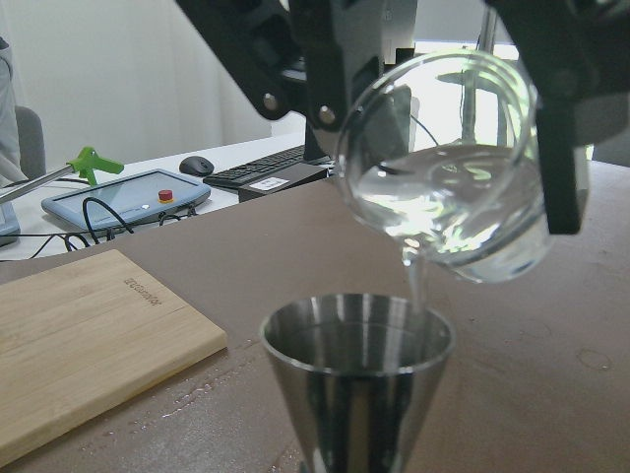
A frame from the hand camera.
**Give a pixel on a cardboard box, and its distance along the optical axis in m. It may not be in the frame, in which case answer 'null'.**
null

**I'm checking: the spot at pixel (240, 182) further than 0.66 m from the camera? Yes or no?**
yes

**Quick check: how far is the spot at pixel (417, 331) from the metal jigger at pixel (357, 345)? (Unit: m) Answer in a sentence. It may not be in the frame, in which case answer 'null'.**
The actual distance between the spot at pixel (417, 331) and the metal jigger at pixel (357, 345) is close to 0.019 m.

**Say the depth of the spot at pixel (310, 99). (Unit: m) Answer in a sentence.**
The spot at pixel (310, 99) is at a depth of 0.129 m.

